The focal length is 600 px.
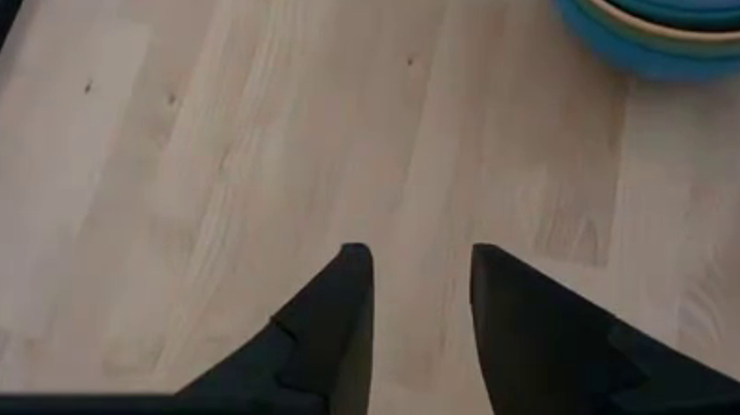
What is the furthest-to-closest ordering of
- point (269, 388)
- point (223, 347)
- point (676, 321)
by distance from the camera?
1. point (223, 347)
2. point (676, 321)
3. point (269, 388)

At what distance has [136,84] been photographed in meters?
0.445

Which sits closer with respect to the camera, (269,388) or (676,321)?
(269,388)

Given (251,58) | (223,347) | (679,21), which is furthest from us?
(251,58)

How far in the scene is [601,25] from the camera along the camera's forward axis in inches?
12.85

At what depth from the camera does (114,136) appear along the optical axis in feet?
1.433

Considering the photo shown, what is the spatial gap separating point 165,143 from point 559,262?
0.918ft

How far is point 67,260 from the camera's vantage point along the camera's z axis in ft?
1.372

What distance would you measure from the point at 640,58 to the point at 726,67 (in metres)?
0.045

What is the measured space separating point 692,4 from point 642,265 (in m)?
0.154

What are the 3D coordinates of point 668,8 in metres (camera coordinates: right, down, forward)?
(0.148, -0.099, 0.290)

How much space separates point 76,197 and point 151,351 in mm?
126

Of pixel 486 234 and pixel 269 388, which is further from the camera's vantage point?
pixel 486 234

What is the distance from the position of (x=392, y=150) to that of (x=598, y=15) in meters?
0.152

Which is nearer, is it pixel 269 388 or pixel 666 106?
pixel 269 388

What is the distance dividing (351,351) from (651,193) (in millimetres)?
346

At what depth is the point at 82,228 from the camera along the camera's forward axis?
42.2cm

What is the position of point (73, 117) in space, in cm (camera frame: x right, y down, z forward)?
(-22.3, -6.8, 44.6)

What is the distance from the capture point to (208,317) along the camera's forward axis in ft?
1.289

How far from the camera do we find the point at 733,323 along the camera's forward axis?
345 millimetres

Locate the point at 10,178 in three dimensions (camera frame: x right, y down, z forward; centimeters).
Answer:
(-26.6, -2.2, 44.1)

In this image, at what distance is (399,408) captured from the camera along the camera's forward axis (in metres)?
0.362

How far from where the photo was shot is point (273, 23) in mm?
440
